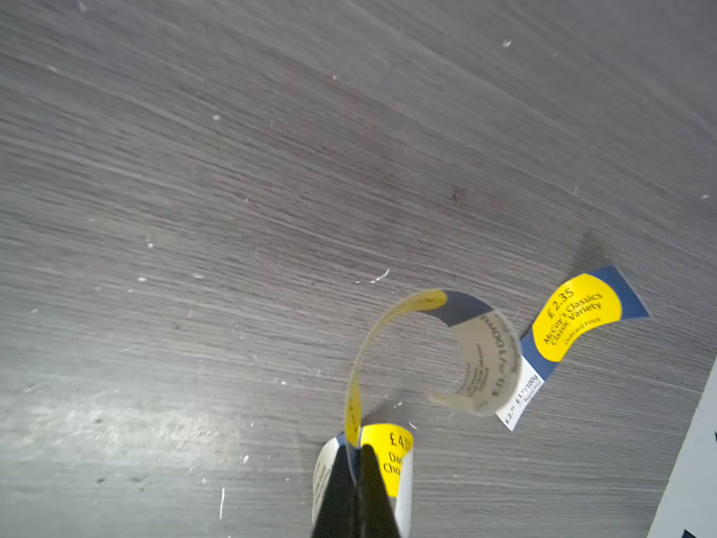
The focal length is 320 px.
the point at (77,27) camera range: 4.7 inches
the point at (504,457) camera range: 8.3 inches
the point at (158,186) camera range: 5.3 inches
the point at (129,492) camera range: 5.8 inches
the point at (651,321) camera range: 9.2 inches
